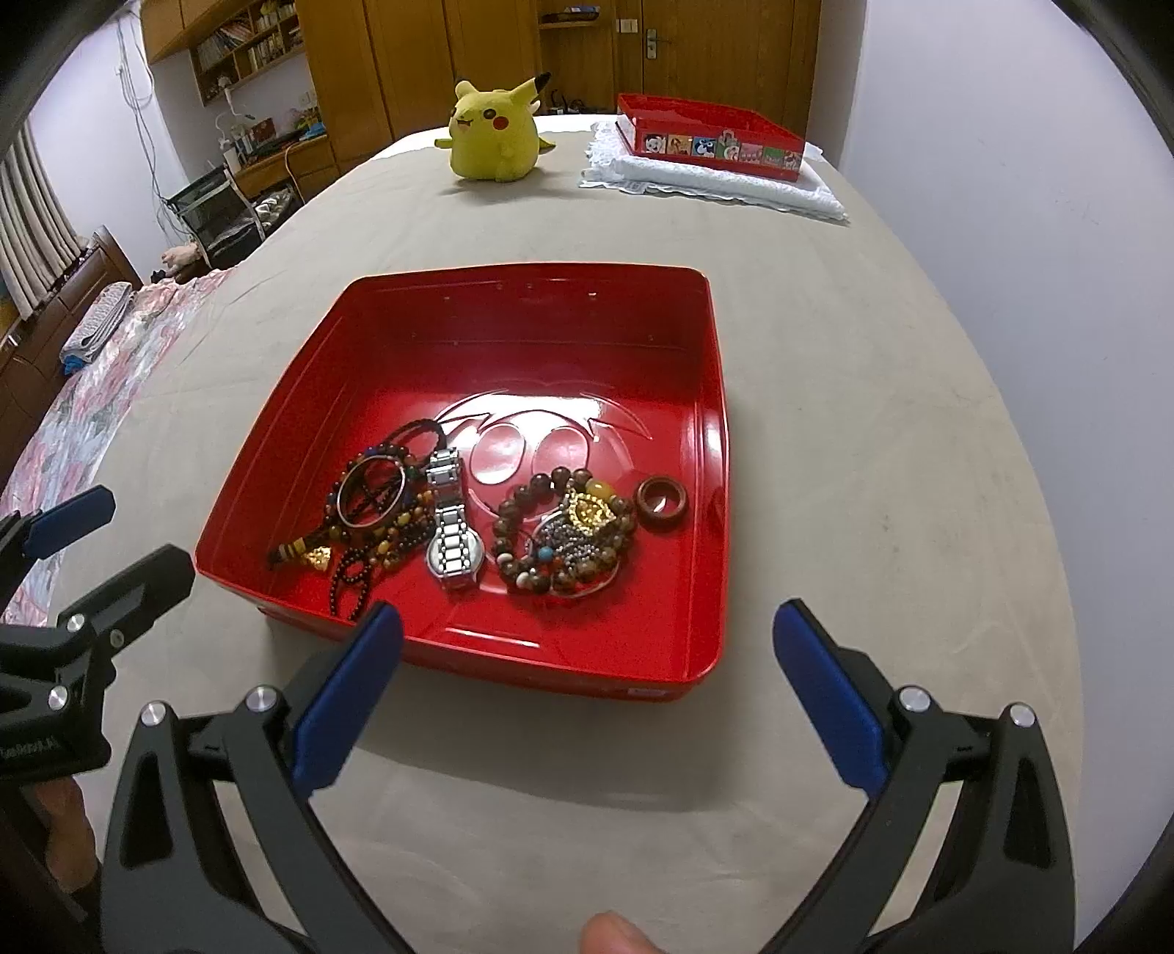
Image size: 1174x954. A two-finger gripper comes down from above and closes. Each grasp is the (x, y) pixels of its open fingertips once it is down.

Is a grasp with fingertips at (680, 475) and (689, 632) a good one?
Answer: No

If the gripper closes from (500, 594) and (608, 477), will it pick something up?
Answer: Yes

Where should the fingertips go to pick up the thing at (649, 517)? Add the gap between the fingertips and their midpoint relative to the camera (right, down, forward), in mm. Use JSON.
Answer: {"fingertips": [[574, 616], [586, 462]], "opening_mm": 88, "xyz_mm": [-4, 26, 231]}

